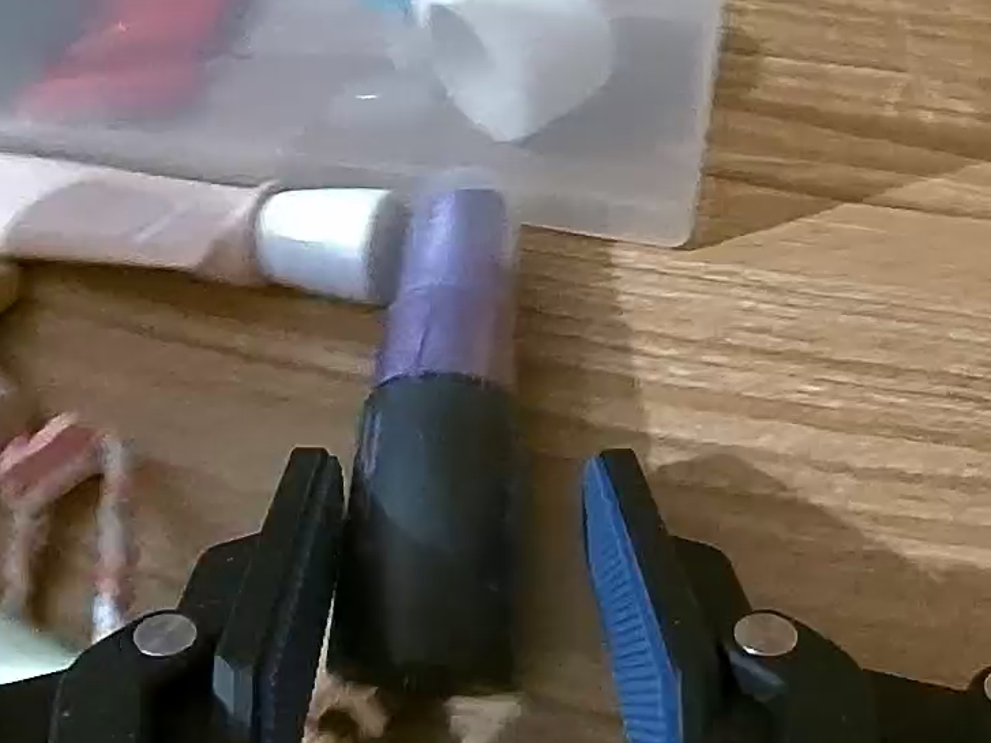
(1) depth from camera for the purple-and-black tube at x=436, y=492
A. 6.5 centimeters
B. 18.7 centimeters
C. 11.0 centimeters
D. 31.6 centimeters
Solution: C
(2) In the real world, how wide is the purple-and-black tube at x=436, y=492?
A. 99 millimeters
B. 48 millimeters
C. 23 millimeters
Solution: C
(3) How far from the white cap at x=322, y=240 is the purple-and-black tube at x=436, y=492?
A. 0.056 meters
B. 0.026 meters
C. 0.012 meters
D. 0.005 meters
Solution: A
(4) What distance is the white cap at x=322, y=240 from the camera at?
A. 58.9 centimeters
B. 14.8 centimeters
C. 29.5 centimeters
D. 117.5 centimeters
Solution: B
